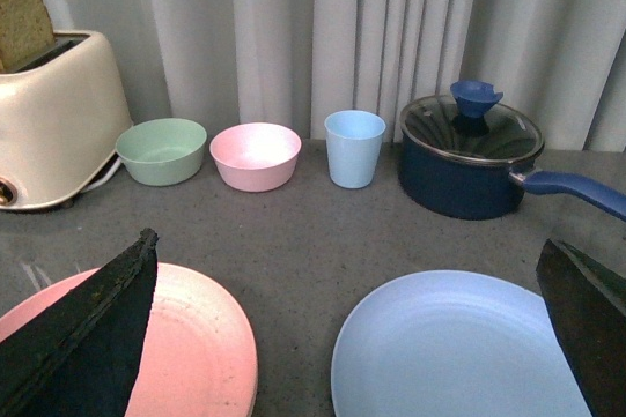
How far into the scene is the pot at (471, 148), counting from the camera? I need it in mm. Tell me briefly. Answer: Looks like 513 millimeters.
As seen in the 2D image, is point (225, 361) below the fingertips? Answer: Yes.
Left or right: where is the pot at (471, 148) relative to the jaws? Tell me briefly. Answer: That's right.
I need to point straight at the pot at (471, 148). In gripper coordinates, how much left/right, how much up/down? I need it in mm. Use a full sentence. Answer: It's 175 millimeters right and 187 millimeters down in the gripper's frame.
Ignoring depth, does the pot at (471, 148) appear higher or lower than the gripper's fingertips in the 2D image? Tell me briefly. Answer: The pot at (471, 148) is higher in the 2D image.
